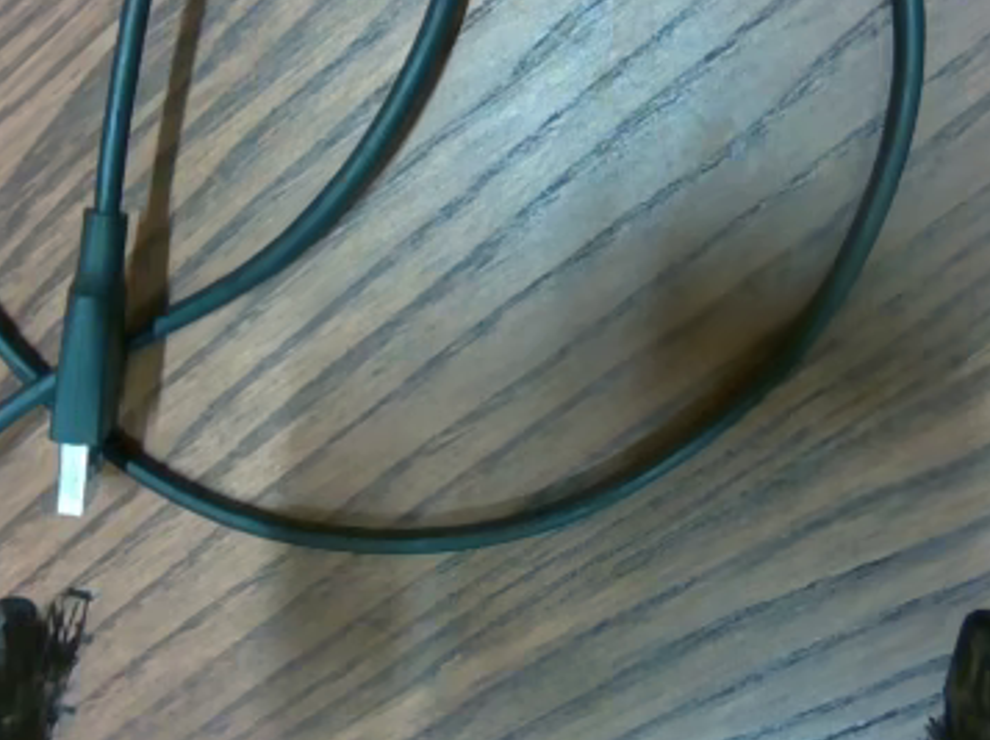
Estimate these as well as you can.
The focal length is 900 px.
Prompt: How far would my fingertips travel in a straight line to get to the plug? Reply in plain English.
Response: About 9.0 centimeters.

